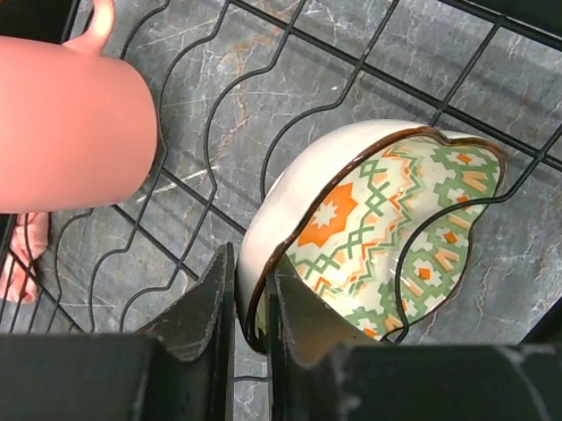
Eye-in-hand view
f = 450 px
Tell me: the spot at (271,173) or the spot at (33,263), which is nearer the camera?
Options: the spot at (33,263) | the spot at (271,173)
the spot at (271,173)
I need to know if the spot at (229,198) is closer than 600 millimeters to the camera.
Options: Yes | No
Yes
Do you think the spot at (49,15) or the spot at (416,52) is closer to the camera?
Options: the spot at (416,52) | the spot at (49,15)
the spot at (416,52)
